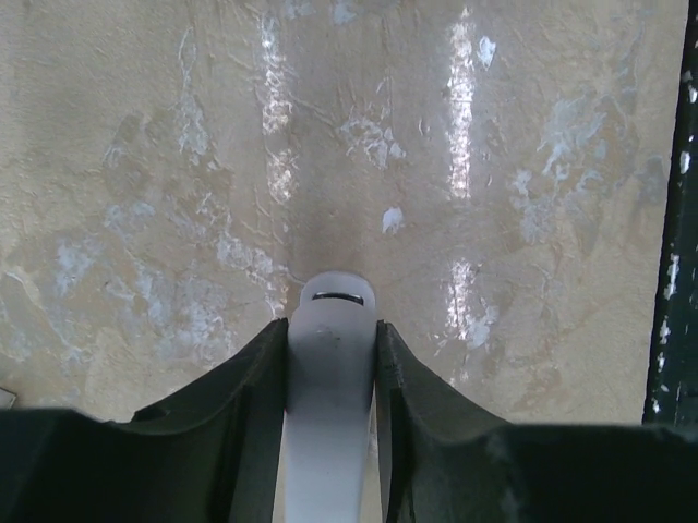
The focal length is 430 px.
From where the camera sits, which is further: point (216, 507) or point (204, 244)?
point (204, 244)

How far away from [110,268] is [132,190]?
0.034m

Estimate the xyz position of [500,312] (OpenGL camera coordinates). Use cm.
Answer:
(5.9, -1.9, -17.4)

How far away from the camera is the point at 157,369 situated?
0.182 metres

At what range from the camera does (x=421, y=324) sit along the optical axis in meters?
0.176

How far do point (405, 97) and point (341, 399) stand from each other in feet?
0.357

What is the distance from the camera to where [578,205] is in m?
0.165

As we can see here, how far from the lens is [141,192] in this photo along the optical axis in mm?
165

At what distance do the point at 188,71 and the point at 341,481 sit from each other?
15.2cm

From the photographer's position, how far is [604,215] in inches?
6.51

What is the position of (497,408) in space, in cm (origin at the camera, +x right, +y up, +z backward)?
(6.2, -6.2, -18.4)

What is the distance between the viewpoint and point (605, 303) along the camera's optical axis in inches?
6.82

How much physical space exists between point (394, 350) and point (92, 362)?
0.141 meters

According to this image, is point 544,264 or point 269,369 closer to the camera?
point 269,369

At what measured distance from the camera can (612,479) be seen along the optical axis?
31 mm

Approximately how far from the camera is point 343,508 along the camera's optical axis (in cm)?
13.6
